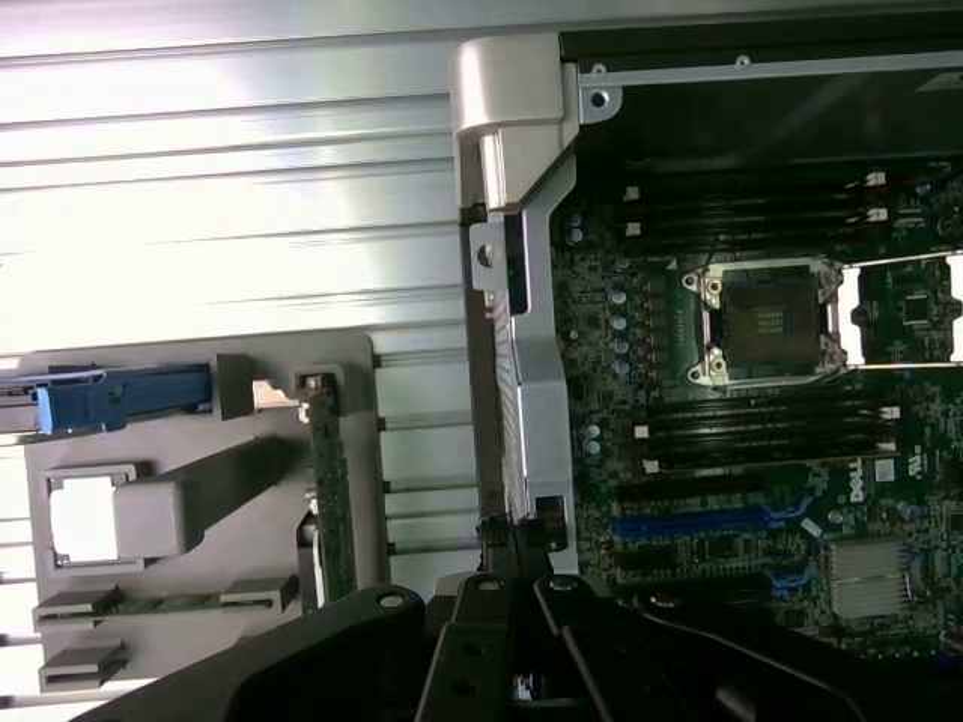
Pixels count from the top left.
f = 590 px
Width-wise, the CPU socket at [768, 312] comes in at 8.1 centimetres.
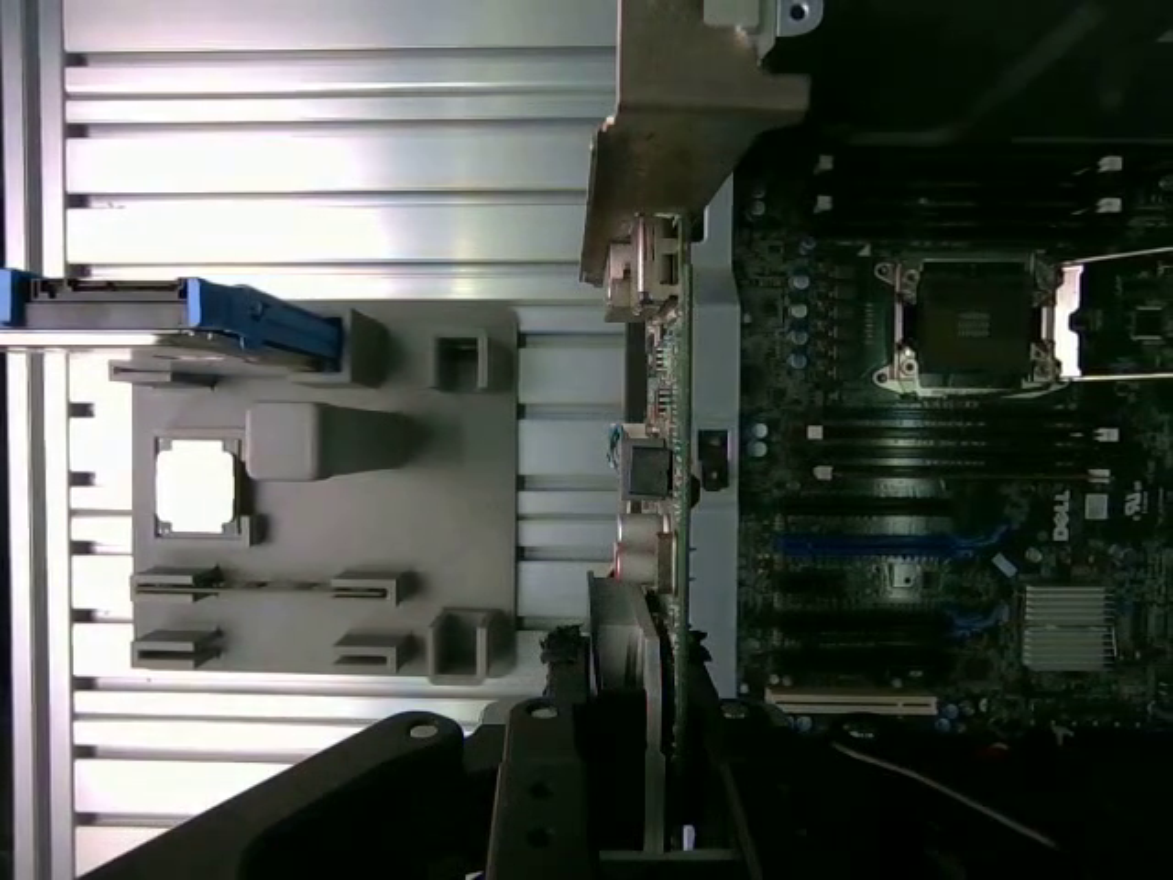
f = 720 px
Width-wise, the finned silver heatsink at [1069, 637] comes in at 4.4 centimetres.
